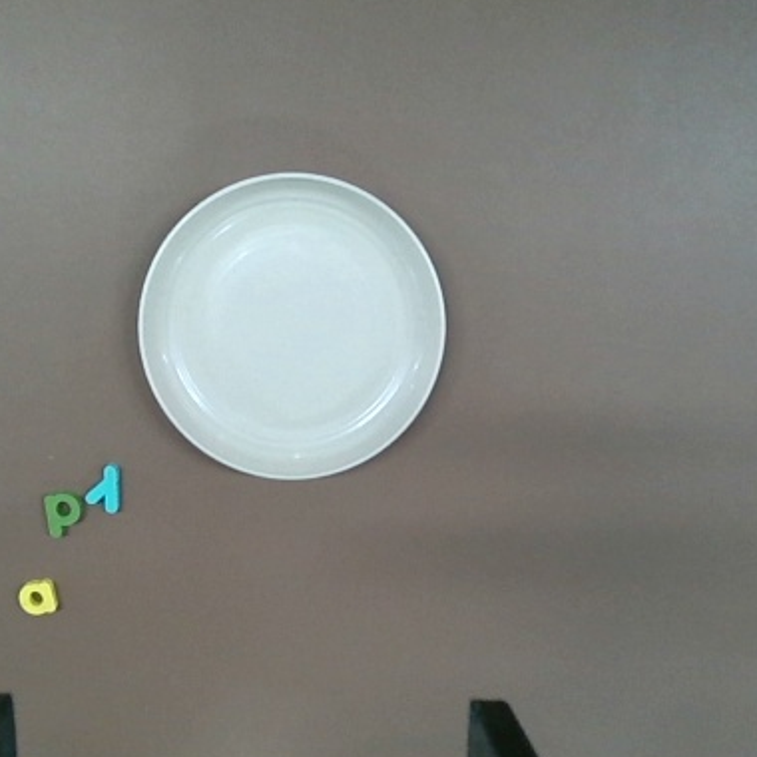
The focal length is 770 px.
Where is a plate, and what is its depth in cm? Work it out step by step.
Location: (291, 311)
Opposite edges: (140, 326), (445, 326)
Size in pixels = 445 - 140 = 305 px
True size ≈ 19.7 cm
Distance from the camera = focal length · true size / size in pixels = 770 · 19.7 / 305 = 49.7 cm
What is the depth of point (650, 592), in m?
0.58
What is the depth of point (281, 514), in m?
0.56
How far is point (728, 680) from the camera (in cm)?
59.7
